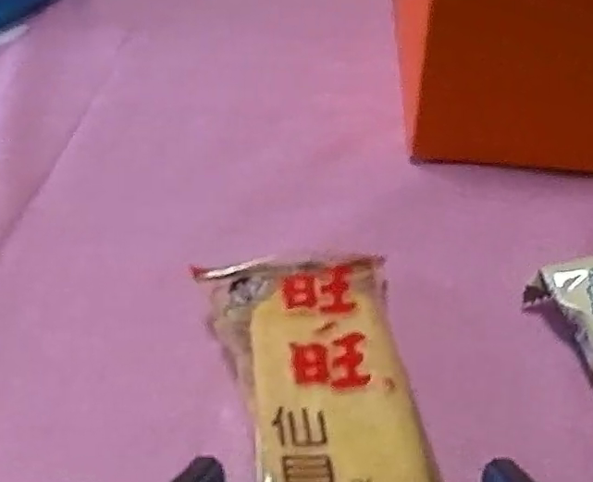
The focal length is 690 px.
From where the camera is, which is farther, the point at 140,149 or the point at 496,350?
the point at 140,149

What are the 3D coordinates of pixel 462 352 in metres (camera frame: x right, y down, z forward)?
(0.048, 0.032, 0.196)

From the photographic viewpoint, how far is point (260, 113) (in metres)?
0.28

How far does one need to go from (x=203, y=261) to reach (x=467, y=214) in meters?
0.09

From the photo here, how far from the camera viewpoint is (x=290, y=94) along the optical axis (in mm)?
295

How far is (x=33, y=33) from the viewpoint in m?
0.35

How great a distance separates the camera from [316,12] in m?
0.35

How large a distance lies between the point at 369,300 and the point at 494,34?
0.340 feet

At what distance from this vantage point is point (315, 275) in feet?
0.60

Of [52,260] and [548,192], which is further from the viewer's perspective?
[548,192]

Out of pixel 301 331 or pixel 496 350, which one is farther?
pixel 496 350

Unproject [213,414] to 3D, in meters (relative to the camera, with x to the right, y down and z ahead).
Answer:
(-0.023, 0.046, 0.182)

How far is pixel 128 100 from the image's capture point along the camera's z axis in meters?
0.30

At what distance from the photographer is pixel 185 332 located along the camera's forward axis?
20.3cm

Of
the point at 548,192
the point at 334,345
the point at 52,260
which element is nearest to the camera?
the point at 334,345

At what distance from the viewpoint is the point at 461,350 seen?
197 millimetres

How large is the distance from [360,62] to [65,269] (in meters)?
0.17

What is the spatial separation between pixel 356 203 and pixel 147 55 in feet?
0.48

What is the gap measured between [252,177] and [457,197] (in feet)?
0.25

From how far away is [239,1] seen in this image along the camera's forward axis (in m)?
0.37

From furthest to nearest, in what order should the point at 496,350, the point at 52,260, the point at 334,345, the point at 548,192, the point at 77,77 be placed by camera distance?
the point at 77,77 → the point at 548,192 → the point at 52,260 → the point at 496,350 → the point at 334,345

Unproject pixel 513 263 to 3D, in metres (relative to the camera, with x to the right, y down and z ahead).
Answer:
(0.072, 0.007, 0.222)

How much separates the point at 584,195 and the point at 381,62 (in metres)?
0.12
